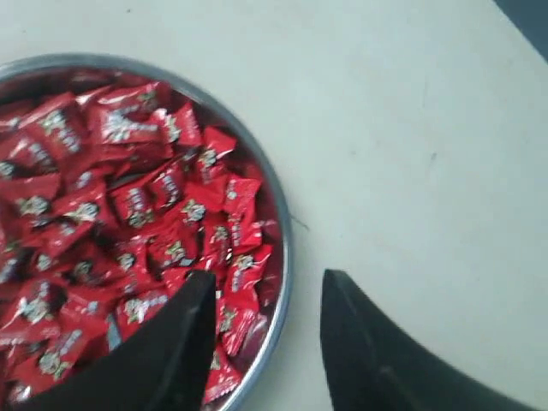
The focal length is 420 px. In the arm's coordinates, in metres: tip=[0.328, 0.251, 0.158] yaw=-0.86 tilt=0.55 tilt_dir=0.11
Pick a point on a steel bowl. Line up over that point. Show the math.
Steel bowl: at (43, 74)
Going straight down, the gripper lands at: (184, 257)
Error right in the image ≈ -0.083 m
Error up in the image ≈ 0.103 m
Image right, in the arm's axes = (cos(yaw), sin(yaw)) = (cos(-0.86), sin(-0.86)) = (0.652, -0.758)
Image up, in the arm's axes = (-sin(yaw), cos(yaw)) = (0.758, 0.652)
Move = error right × image right + error up × image up = -0.083 × (0.652, -0.758) + 0.103 × (0.758, 0.652) = (0.024, 0.130) m
New position = tip + move = (0.328, 0.251) + (0.024, 0.130) = (0.352, 0.381) m
Distance to move = √(0.024² + 0.130²) = 0.132 m
Lined up to begin with (within 0.02 m)? 0.132 ≥ 0.02, so no
